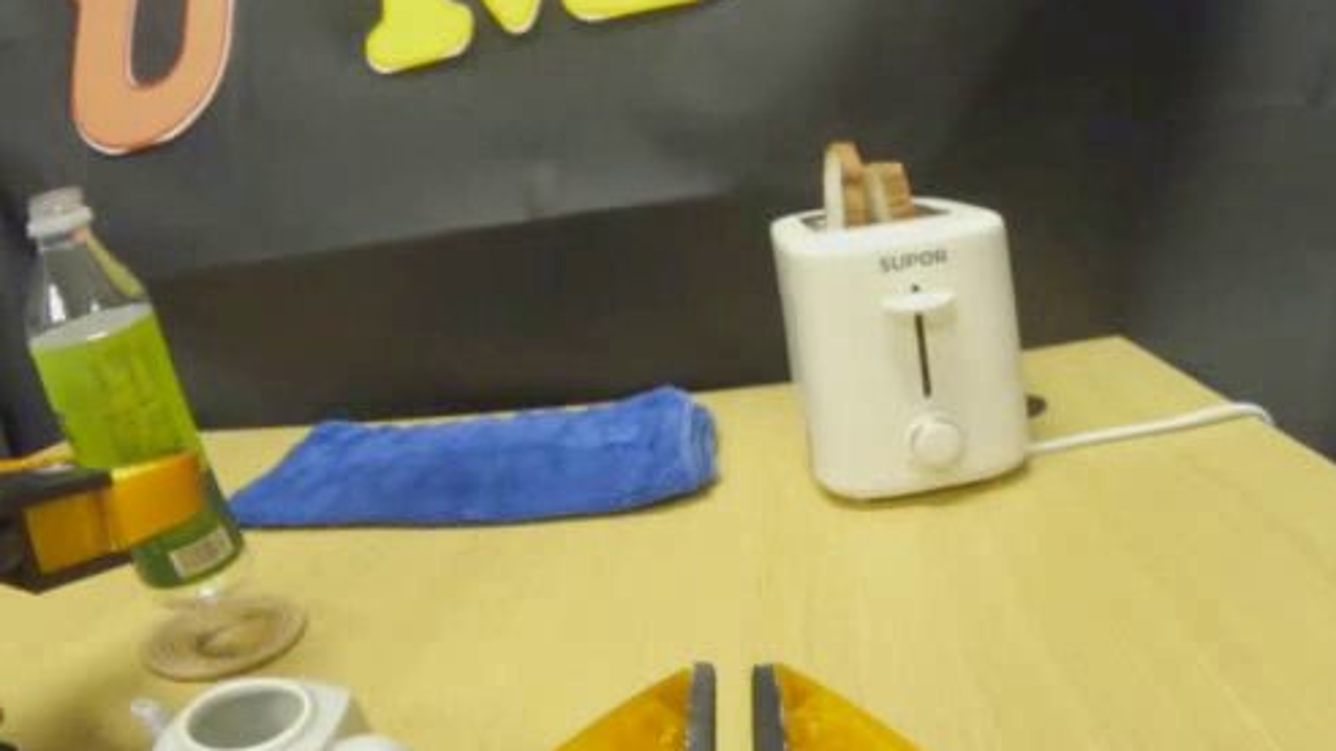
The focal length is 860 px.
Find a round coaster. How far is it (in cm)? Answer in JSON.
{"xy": [227, 635], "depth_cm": 34.7}
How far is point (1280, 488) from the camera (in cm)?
37.7
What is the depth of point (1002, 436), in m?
0.456
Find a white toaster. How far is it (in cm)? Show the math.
Location: (891, 289)
Edge pixels: (789, 362), (1015, 330)
Apparent size = √((1015 − 789)² + (362 − 330)²) = 228 px
Real size ≈ 12.5 cm
Distance = focal length × real size / apparent size = 860 × 12.5 / 228 = 47.1 cm
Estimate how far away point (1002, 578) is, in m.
0.357
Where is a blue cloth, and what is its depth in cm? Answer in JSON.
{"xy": [529, 466], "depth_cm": 55.6}
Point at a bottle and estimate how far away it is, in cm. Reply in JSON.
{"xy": [93, 322], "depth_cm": 27.2}
